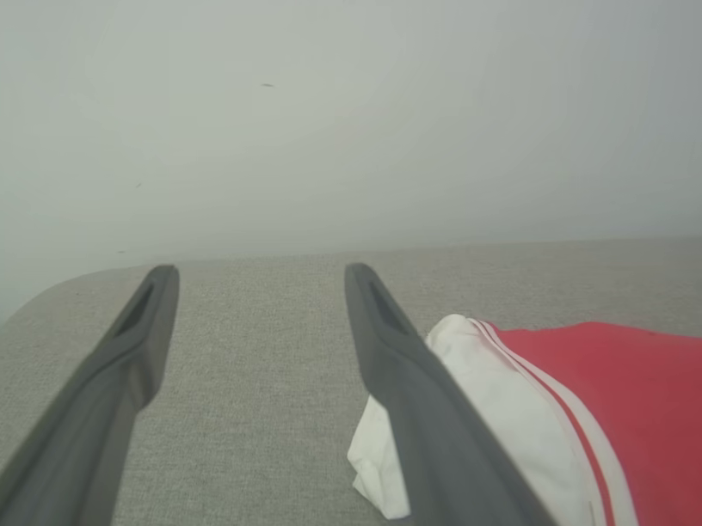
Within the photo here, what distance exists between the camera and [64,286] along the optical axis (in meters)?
0.437

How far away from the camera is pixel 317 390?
283 millimetres

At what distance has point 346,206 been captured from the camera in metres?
0.600

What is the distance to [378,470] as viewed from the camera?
9.28 inches

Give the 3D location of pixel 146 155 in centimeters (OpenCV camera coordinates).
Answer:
(-28.5, -15.2, 54.6)

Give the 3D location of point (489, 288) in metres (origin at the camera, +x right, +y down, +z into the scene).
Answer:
(0.115, 0.021, 0.384)

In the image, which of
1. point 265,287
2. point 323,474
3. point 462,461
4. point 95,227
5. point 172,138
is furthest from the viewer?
point 95,227

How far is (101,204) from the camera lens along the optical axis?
0.580 m

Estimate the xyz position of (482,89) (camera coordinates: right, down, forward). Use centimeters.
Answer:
(15.6, -21.1, 53.2)

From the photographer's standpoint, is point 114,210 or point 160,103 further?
point 114,210

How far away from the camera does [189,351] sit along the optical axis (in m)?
0.318

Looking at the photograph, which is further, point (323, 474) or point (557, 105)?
point (557, 105)

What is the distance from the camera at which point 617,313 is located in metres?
0.348

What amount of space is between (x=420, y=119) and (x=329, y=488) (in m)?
0.449

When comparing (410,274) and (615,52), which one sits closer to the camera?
(410,274)

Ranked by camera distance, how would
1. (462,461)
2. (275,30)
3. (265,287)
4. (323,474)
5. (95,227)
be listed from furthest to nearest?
(95,227) → (275,30) → (265,287) → (323,474) → (462,461)

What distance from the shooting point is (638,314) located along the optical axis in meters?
0.348

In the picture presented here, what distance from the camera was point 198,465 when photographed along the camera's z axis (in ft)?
0.778

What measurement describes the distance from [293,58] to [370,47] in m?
0.092

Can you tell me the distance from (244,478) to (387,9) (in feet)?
1.614

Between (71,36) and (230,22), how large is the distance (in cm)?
20.6

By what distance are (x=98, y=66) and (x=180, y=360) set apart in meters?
0.420

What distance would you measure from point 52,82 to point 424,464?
643 millimetres
